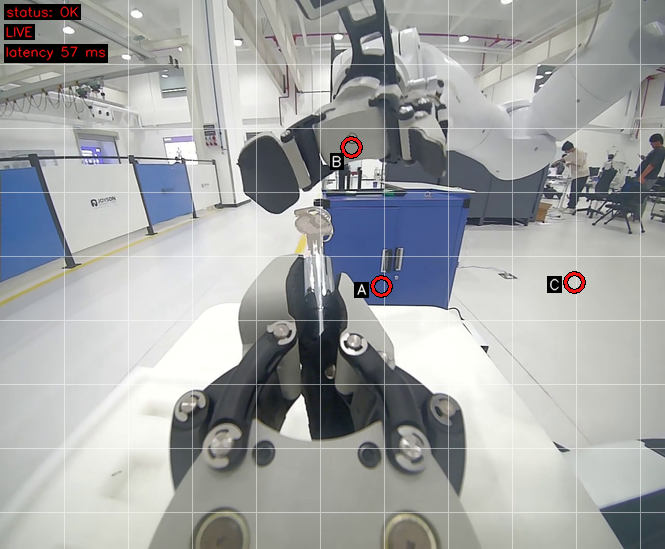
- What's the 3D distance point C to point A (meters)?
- 2.15 meters.
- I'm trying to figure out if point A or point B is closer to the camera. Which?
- Point B.
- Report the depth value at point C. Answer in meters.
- 2.07 meters.
